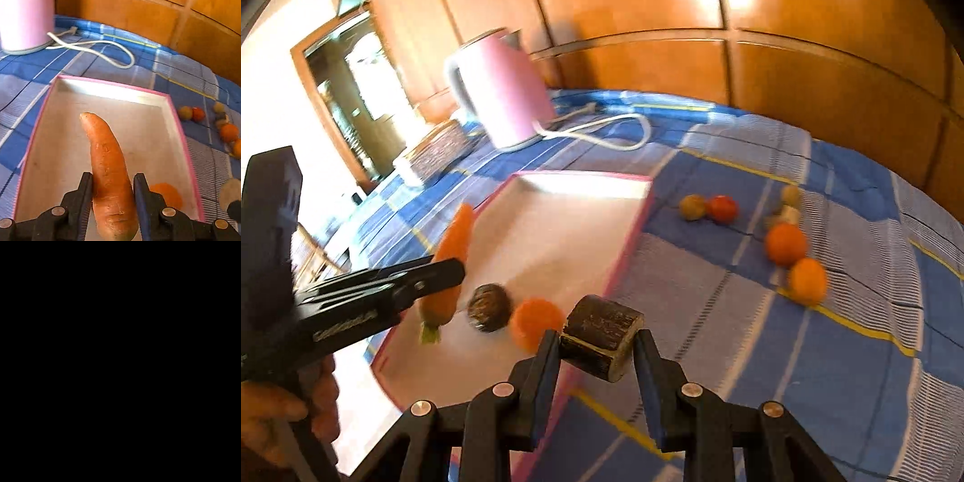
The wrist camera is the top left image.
What depth would a depth sensor at the camera report for the shallow pink-rimmed white tray at 180,129?
From where the picture was taken, the shallow pink-rimmed white tray at 180,129 is about 9.5in away.
how far is it the spot at 40,15 to the shallow pink-rimmed white tray at 180,129
The distance from the spot at 40,15 to the shallow pink-rimmed white tray at 180,129 is 14.3in.
Does the spot at 90,165 or the spot at 153,232 sit farther from the camera?
Of the spot at 90,165 and the spot at 153,232, the more distant from the viewpoint is the spot at 90,165.
camera distance: the spot at 24,132 less than the spot at 224,97? Return a boolean.
True
Is the spot at 72,97 nearer to the point the photo was taken from than the spot at 40,15? Return a boolean.
True
How far is the spot at 45,203 from me, looking through this camera?
The range from the camera to the spot at 45,203 is 6.1in.
Estimate how far the spot at 90,165 lies from the spot at 153,232 in the physical scene.
The 3D distance between the spot at 153,232 and the spot at 90,165 comes to 5.7in.
What distance separates the spot at 72,97 from the spot at 24,132?
The real-world distance between the spot at 72,97 and the spot at 24,132 is approximately 3.8in.
